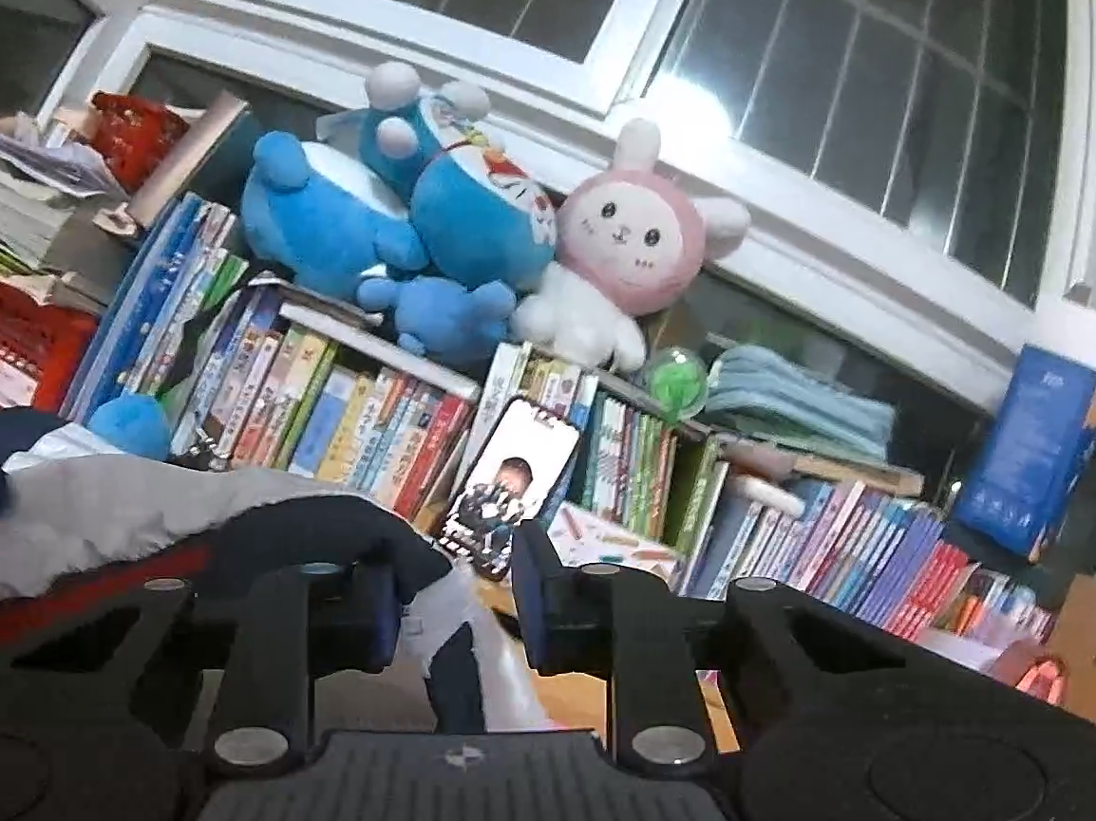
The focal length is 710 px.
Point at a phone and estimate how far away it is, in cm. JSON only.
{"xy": [523, 459], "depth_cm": 63.2}
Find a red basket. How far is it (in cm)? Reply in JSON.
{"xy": [28, 356], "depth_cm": 60.3}
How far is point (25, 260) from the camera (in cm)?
55.7
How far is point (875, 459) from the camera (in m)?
0.613
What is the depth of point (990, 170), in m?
0.825
